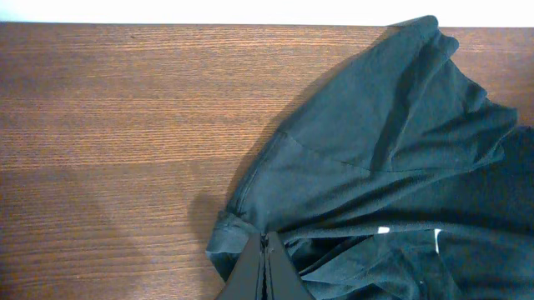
[request] With respect to the gripper, is the T-shirt at pixel <394, 162> located on the left or on the right?
[reply] right
[request] how far ahead of the gripper tips is the T-shirt at pixel <394, 162> along its axis
(in m)
[reply] 0.186 meters
